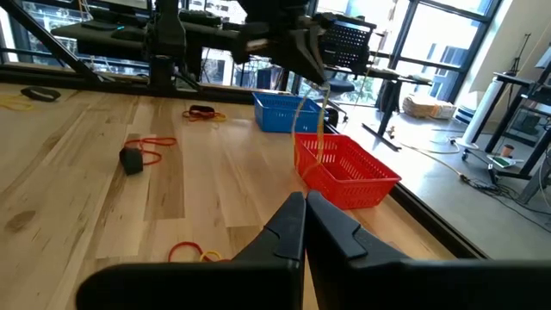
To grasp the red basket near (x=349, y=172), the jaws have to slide right.
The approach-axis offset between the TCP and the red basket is 34.5 cm.
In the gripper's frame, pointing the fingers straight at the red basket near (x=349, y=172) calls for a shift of 10.7 cm right and 14.0 cm down.
